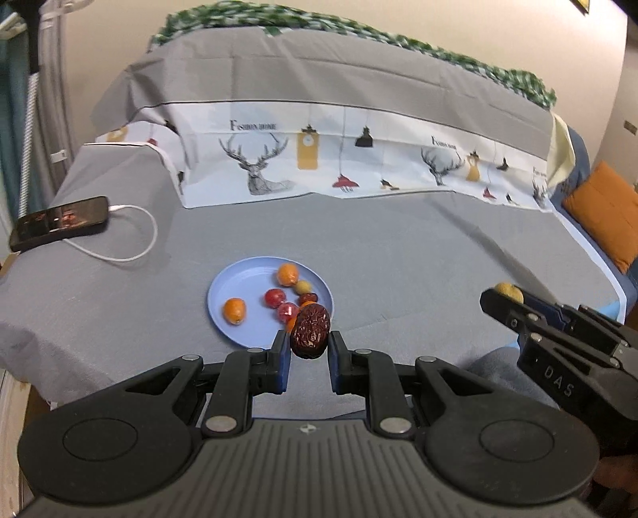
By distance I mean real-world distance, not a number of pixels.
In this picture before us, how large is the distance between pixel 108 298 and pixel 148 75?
0.617m

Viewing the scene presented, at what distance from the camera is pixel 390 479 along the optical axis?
0.043 meters

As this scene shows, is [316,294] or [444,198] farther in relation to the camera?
[444,198]

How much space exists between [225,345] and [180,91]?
0.618 metres

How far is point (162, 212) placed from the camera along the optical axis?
1.607 feet

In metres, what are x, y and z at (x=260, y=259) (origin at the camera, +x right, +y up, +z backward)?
(-0.087, 0.010, -0.514)

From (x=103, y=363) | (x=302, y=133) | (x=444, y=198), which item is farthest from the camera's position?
(x=444, y=198)

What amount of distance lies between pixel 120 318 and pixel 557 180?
5.255 feet

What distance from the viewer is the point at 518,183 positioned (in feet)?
3.169

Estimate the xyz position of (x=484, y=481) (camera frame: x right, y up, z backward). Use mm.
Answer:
(32, -40, -37)

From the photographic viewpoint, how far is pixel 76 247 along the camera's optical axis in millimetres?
282

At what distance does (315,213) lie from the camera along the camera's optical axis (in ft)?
2.250

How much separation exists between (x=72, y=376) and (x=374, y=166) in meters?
0.869

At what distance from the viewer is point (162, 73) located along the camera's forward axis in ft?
1.832

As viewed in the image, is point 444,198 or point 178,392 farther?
point 444,198

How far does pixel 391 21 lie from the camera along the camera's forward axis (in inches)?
28.05

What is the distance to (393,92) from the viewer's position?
73.1 centimetres
